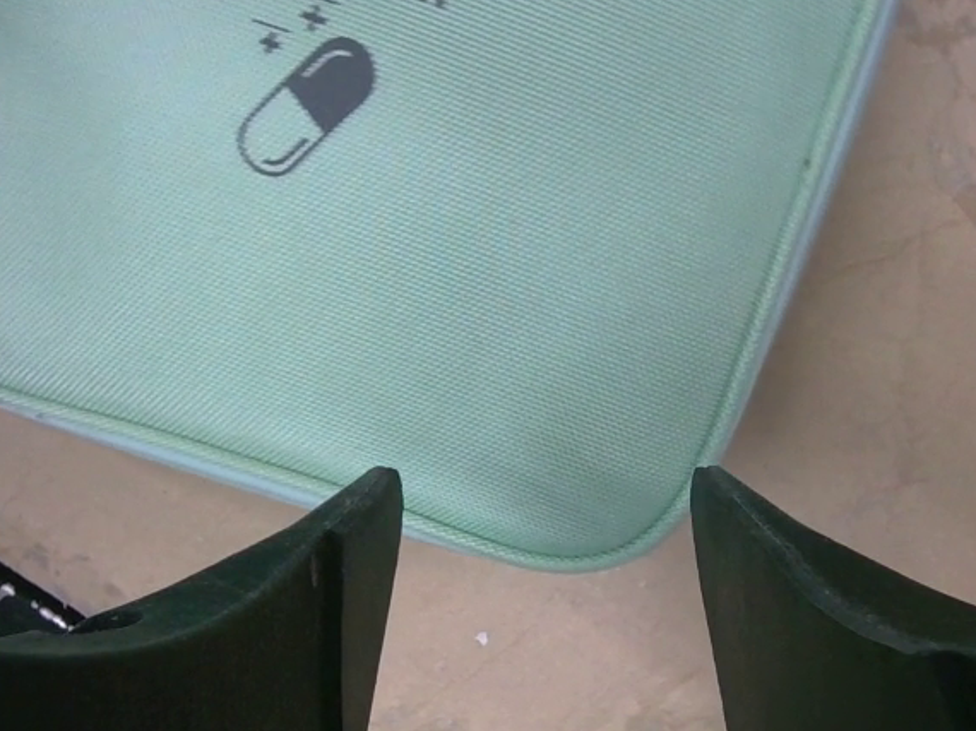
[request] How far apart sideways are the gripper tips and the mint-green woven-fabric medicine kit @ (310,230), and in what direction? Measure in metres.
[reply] Left by 0.059 metres
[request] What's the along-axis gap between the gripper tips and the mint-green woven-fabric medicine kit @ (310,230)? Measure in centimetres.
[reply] Roughly 6.9 centimetres
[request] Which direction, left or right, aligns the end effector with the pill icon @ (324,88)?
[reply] Left
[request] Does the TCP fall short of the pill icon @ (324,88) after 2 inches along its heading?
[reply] Yes
